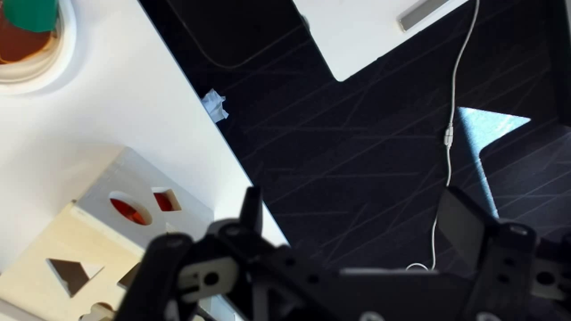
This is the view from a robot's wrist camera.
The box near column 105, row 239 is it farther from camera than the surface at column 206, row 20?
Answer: Yes.
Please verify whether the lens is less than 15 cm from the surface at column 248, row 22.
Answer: No.
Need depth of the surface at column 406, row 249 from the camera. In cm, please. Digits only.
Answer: 154.0
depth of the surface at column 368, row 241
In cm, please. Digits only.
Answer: 148.9
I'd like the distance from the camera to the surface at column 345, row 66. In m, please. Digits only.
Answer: 0.239
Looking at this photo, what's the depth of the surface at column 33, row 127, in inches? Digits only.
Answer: 14.4
